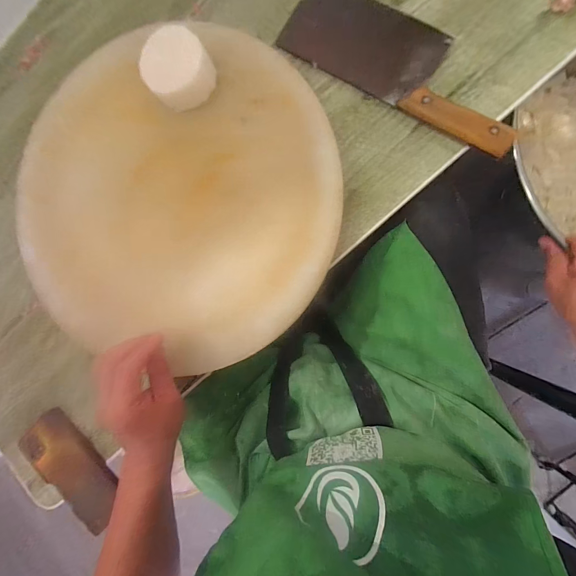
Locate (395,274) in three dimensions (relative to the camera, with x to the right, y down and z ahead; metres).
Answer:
(0.133, -0.017, 0.367)

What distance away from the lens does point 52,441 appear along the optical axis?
16.17 inches

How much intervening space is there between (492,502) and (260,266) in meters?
0.277

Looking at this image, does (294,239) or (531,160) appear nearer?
(294,239)

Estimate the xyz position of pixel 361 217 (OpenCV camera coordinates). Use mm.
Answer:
(85, -81, 342)

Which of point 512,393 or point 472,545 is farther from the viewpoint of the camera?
point 512,393

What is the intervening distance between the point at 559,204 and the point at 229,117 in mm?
670

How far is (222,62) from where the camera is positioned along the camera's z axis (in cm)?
33.9

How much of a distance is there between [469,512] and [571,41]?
44.9 centimetres

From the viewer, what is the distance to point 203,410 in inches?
17.12

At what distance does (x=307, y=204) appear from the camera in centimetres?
33.3

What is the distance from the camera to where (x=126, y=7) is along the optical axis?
391 millimetres

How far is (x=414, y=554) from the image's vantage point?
18.4 centimetres

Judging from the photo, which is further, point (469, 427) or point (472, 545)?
point (469, 427)

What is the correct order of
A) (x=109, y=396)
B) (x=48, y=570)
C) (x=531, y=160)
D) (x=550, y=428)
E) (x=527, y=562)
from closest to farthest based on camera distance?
(x=527, y=562) → (x=109, y=396) → (x=531, y=160) → (x=550, y=428) → (x=48, y=570)

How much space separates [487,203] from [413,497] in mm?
756

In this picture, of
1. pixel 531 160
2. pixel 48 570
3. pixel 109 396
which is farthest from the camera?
pixel 48 570

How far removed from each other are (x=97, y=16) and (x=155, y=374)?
468 mm

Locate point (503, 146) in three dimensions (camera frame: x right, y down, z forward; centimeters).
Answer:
(21.5, -14.1, 29.2)

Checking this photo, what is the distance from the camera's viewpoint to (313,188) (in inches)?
13.05

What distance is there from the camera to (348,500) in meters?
0.228

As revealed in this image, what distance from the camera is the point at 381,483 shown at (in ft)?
0.754

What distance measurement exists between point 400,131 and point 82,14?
446mm
